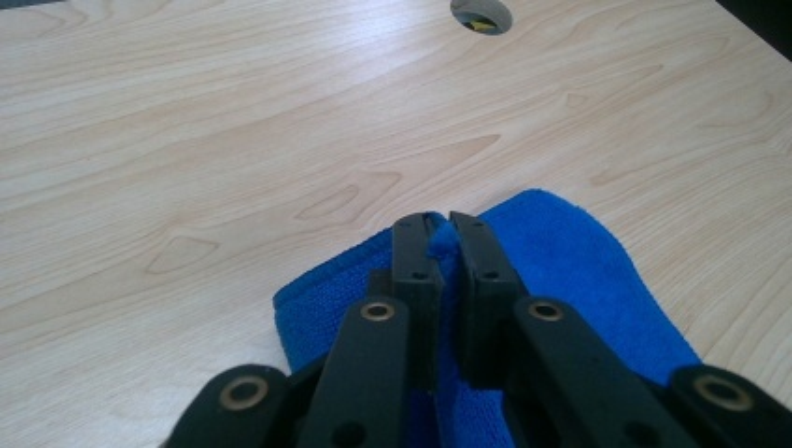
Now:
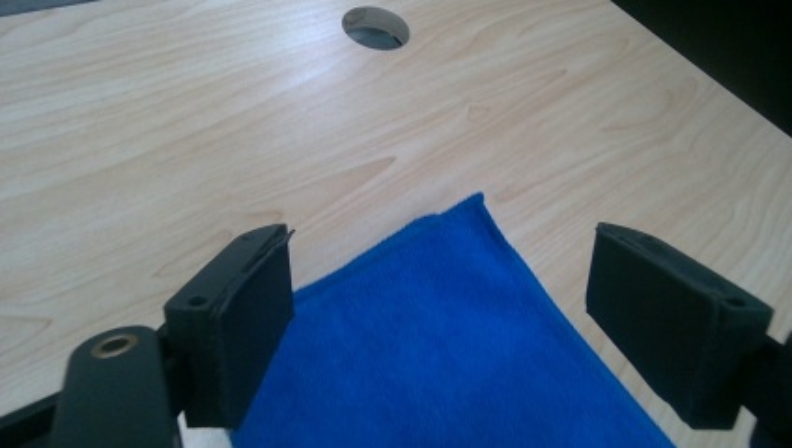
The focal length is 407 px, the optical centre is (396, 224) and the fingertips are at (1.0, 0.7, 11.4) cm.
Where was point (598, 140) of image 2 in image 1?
[693, 136]
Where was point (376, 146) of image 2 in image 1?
[482, 123]
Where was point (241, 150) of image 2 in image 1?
[365, 116]
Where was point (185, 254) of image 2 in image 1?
[321, 202]
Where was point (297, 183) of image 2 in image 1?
[414, 150]
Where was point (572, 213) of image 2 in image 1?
[664, 202]
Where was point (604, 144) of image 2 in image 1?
[699, 140]
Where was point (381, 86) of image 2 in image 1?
[487, 69]
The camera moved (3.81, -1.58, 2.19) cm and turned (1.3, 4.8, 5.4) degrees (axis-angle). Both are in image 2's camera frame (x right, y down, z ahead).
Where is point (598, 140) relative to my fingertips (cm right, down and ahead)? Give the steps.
In image 1: (693, 136)
Lens distortion: small
Without the rotation = (693, 136) rotated by (-1.3, -4.8, -5.4) degrees = (634, 126)
Shift in x = 634 − 598 = 36 px
Pixels from centre = 634 − 396 = 238 px
Depth = (focal length × move right − pixels from centre × move ahead) ÷ shift = (407 × 3.81 − 238 × 2.19) ÷ 36 = (1550.67 − 521.22) ÷ 36 = 1029.45 ÷ 36 = 28.6 cm
Right of the camera = (x − centre x) × depth ÷ focal length = (598 − 396) × 28.6 ÷ 407 = 14.2 cm
Down from the camera = (y − centre y) × depth ÷ focal length = (140 − 224) × 28.6 ÷ 407 = -5.9 cm
Offset = (right, down, depth) − fingertips = (14.2, -5.9, 28.6) − (1.0, 0.7, 11.4) = (13.2, -6.6, 17.2) cm
Would the fingertips close on that exact spot? no
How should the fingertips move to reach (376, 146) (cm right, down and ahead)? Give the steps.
In image 1: (482, 123)
Lens distortion: small
Without the rotation = (482, 123) rotated by (-1.3, -4.8, -5.4) degrees = (437, 128)
Shift in x = 437 − 376 = 61 px
Pixels from centre = 437 − 396 = 41 px
Depth = (focal length × move right − pixels from centre × move ahead) ÷ shift = (407 × 3.81 − 41 × 2.19) ÷ 61 = (1550.67 − 89.79) ÷ 61 = 1460.88 ÷ 61 = 23.9 cm
Right of the camera = (x − centre x) × depth ÷ focal length = (376 − 396) × 23.9 ÷ 407 = -1.2 cm
Down from the camera = (y − centre y) × depth ÷ focal length = (146 − 224) × 23.9 ÷ 407 = -4.6 cm
Offset = (right, down, depth) − fingertips = (-1.2, -4.6, 23.9) − (1.0, 0.7, 11.4) = (-2.2, -5.3, 12.5) cm
Would the fingertips close on that exact spot? no
